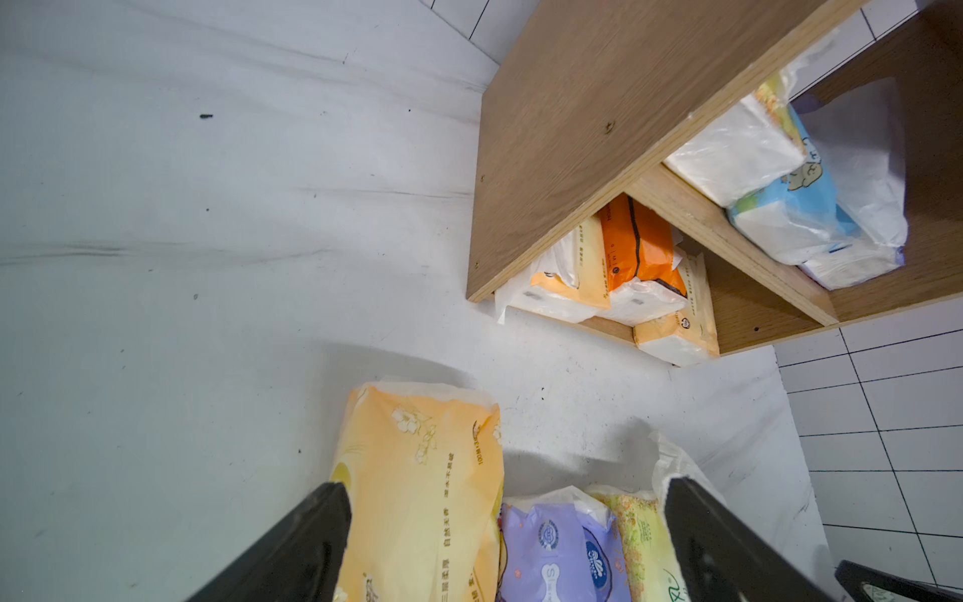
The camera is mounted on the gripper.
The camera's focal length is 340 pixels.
fingertip distance (the yellow flowered pack at <419, 469>) (centimeters):
10.3
